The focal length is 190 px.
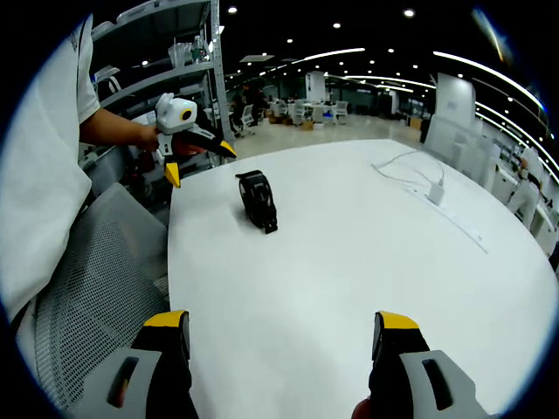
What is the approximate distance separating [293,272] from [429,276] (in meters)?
0.218

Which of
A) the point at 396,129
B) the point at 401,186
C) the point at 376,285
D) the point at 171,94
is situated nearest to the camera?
the point at 376,285

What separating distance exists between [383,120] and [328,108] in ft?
7.067

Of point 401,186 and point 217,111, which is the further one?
point 217,111

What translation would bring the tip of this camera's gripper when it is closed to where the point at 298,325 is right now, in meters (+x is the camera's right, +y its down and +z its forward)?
(0.015, 0.057, 0.062)

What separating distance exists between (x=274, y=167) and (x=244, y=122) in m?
3.845

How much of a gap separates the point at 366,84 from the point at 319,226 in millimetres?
5917

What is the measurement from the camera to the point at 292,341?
0.563 feet

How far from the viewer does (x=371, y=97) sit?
4.092m

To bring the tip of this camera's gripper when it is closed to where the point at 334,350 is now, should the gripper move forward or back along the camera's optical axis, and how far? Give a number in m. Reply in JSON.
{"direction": "forward", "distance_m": 0.034}

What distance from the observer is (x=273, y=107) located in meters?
4.115

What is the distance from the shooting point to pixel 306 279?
0.235m

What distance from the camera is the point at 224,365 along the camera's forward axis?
14.8cm

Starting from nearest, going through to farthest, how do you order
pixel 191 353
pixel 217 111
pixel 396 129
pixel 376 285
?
1. pixel 191 353
2. pixel 376 285
3. pixel 217 111
4. pixel 396 129

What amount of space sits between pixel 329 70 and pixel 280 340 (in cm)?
597.1

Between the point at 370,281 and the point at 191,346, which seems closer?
the point at 191,346

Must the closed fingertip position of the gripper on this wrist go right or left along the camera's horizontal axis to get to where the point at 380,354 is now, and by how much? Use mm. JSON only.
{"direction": "right", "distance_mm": 46}

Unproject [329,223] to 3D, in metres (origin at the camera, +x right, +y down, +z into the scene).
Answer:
(0.085, 0.005, 0.318)

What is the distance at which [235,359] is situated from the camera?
0.508ft

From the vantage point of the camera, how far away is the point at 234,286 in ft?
0.753

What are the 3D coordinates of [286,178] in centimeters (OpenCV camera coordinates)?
(1.1, -10.8, 45.6)

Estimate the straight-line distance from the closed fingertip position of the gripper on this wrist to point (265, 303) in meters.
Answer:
0.097

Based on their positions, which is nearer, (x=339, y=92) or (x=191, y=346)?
(x=191, y=346)

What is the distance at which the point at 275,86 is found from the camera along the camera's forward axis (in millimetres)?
4366

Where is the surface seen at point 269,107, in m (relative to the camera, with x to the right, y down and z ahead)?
(-0.323, -3.022, 4.255)

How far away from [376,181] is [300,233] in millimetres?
290

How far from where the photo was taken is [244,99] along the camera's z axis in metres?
4.039
